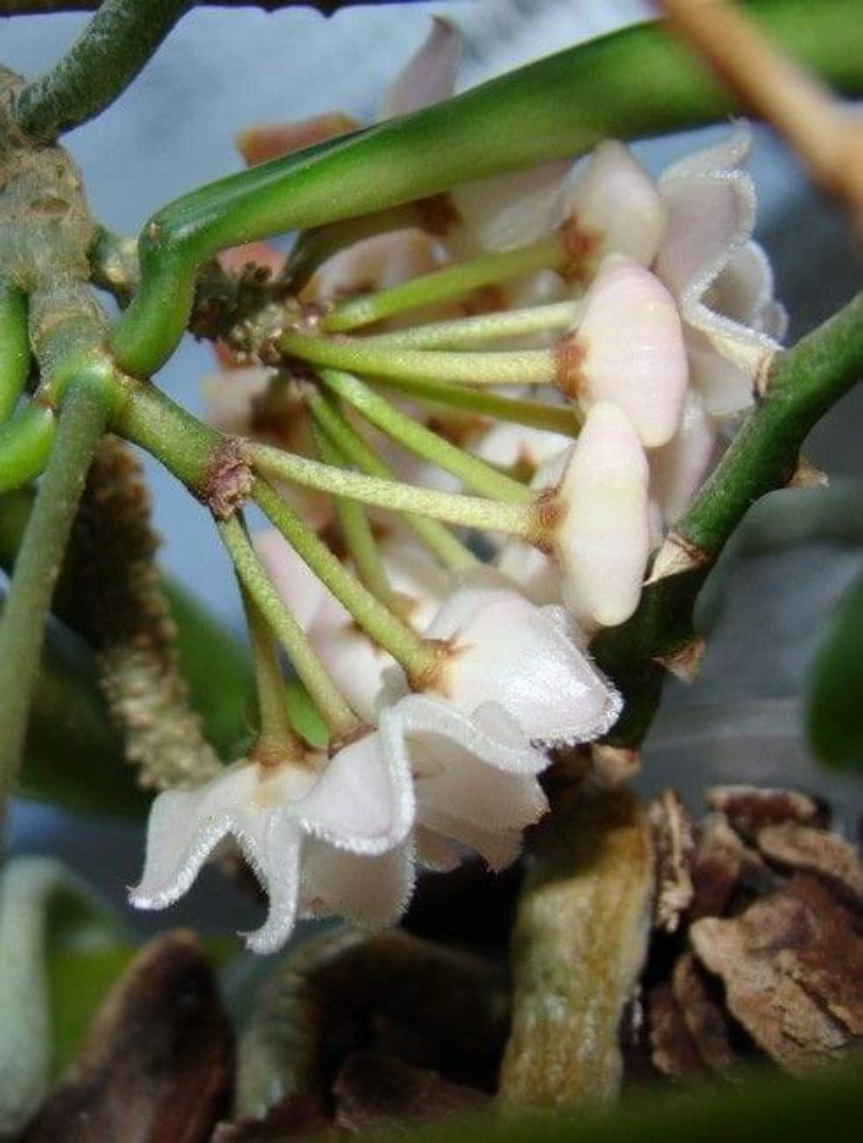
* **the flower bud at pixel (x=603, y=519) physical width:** 0.4 cm
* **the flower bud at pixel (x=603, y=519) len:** 1.1 cm
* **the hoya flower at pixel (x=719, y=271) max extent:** 1.5 cm
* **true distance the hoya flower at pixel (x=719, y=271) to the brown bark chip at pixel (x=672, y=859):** 4.0 cm
